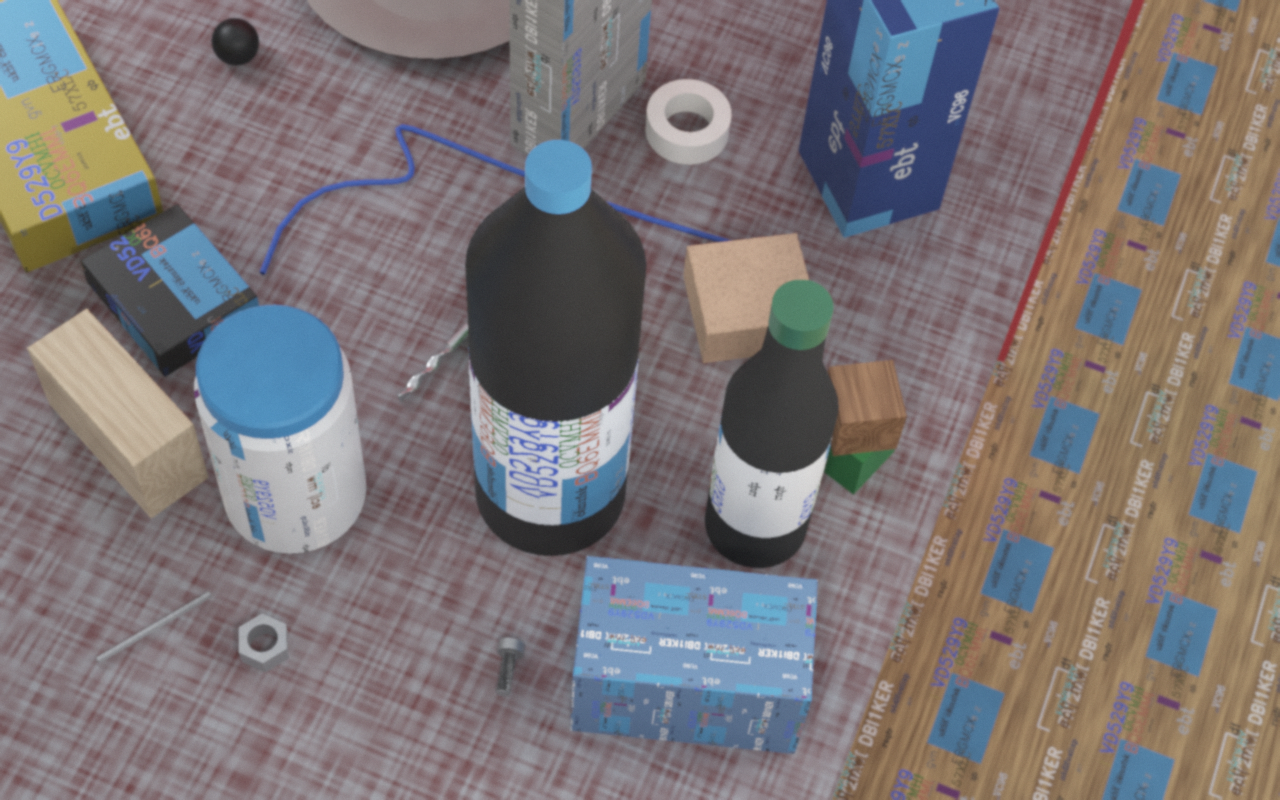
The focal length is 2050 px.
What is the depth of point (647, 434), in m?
1.22
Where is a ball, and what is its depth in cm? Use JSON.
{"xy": [235, 41], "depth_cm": 131.6}
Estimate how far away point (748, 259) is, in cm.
124.1
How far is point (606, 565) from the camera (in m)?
1.08
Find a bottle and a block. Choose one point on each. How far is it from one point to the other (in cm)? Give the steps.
Bottle: pixel (553, 356), depth ≈ 98.4 cm
Block: pixel (119, 412), depth ≈ 113.3 cm
Gap across the image ≈ 24.8 cm
Depth gap = 113.3 - 98.4 = 14.9 cm
Straight-line distance = √(gap across the image² + depth gap²) = √(24.8² + 14.9²) = 28.9 cm
